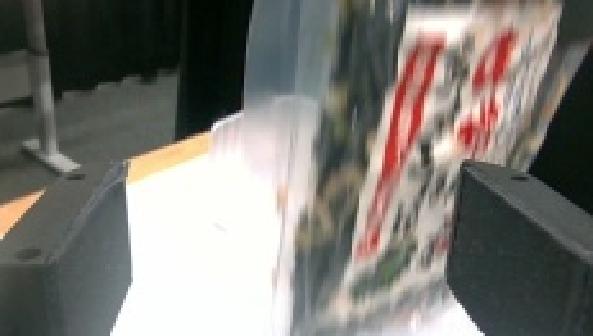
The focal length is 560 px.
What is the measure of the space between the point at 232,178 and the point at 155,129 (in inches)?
75.09

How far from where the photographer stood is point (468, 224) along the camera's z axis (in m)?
0.105

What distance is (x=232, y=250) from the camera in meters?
0.482

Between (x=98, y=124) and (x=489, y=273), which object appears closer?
(x=489, y=273)

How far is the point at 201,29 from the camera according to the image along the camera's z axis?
152.5cm

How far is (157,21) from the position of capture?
272.6 centimetres

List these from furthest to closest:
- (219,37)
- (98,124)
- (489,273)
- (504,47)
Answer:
(98,124)
(219,37)
(504,47)
(489,273)

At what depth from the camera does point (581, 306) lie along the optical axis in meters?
0.076

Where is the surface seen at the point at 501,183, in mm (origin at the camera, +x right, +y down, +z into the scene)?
(36, 3, 100)

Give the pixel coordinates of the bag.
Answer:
(432, 101)

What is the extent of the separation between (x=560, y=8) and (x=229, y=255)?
326mm

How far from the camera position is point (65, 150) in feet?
6.680

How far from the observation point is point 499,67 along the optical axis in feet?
0.688

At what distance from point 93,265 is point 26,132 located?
2.302 meters

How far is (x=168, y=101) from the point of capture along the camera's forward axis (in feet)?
8.651

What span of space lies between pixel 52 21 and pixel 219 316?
224.6cm

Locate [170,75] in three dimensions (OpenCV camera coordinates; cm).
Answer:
(-66.3, -48.1, 293.3)

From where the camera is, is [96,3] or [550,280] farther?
[96,3]
